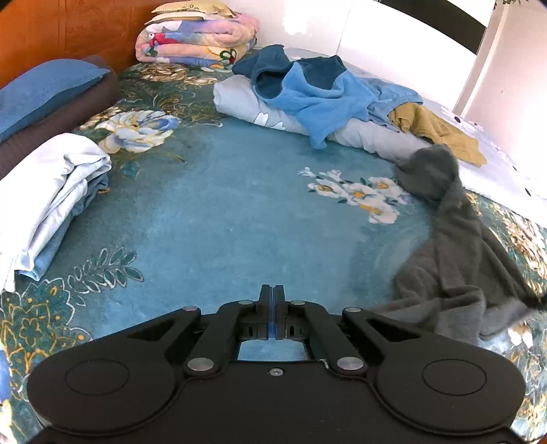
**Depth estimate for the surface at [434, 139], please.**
22.9 inches

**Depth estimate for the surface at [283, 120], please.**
20.4 inches

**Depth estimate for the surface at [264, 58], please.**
22.4 inches

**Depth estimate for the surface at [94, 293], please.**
8.8 inches

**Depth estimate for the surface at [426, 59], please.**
52.2 inches

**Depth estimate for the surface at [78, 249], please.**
10.0 inches

